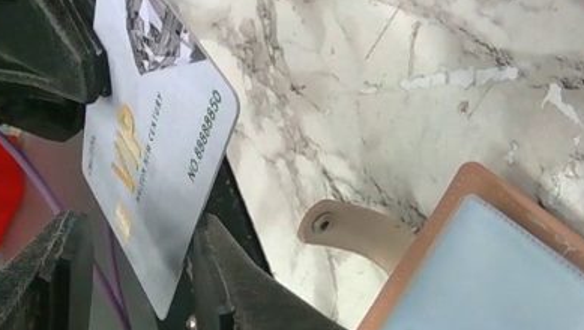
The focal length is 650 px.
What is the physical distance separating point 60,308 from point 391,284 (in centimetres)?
19.9

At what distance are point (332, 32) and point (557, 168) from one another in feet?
0.488

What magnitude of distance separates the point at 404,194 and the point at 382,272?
0.037 metres

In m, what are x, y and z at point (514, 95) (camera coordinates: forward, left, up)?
(0.270, -0.083, 0.027)

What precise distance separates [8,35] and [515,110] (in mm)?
190

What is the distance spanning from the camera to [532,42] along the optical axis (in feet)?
0.875

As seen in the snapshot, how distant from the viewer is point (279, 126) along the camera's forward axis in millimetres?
388

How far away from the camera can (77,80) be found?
14.8 centimetres

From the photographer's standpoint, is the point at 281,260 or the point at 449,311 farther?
the point at 281,260

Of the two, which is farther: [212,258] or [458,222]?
[458,222]

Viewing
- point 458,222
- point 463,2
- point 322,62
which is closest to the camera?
point 458,222

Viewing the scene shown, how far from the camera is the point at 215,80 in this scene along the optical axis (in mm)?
113

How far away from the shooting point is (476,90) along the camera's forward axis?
283mm

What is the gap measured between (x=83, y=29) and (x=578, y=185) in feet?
0.588

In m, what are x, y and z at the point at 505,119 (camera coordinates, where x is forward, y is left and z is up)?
(0.271, -0.080, 0.018)

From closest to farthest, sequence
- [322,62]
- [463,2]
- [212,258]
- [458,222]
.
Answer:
[212,258] → [458,222] → [463,2] → [322,62]

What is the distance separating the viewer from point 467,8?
292 millimetres

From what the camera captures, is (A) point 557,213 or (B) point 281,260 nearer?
(A) point 557,213

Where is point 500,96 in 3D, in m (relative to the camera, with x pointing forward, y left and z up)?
(0.274, -0.080, 0.027)

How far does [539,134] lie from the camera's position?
0.260m

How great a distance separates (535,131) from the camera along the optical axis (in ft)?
0.857

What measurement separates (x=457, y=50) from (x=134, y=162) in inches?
7.31

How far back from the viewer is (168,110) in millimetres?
128
